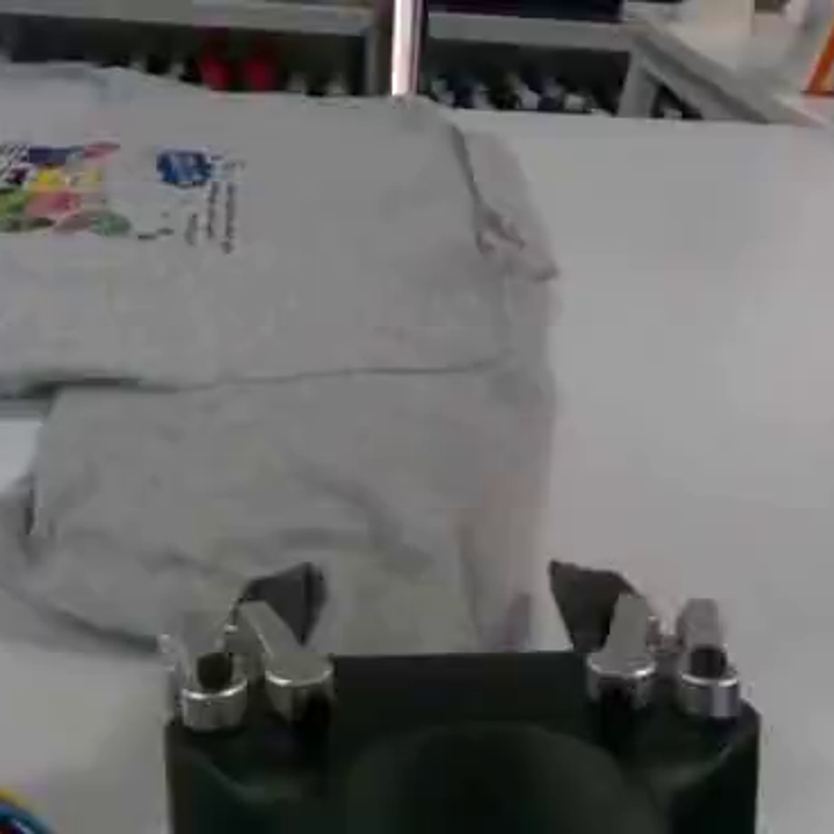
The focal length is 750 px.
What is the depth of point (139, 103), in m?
0.55
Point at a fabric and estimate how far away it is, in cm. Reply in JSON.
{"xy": [361, 477], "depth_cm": 27.0}
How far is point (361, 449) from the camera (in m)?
0.28
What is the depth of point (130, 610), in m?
0.22
